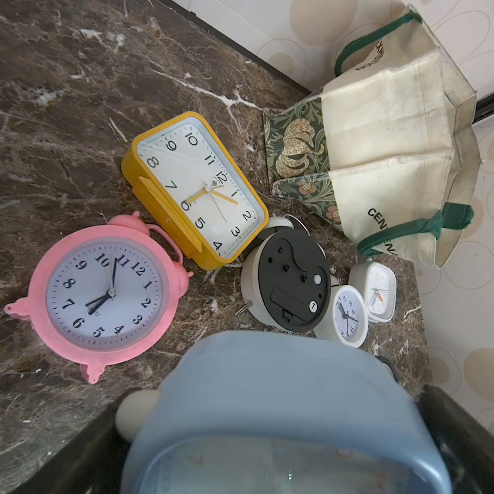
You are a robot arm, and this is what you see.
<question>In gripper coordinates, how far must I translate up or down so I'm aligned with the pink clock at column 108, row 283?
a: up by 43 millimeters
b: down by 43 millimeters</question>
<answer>b</answer>
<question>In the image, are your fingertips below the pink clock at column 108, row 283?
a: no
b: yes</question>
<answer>b</answer>
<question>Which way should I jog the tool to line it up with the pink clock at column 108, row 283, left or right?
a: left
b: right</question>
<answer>a</answer>
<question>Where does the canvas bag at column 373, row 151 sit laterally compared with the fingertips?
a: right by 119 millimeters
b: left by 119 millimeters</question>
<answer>a</answer>
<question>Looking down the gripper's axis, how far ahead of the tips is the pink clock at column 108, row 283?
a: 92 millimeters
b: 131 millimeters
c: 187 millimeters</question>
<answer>b</answer>
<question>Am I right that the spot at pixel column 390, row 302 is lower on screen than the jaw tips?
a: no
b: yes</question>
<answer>a</answer>
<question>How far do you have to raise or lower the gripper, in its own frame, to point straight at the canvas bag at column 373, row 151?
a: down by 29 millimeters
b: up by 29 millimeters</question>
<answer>b</answer>
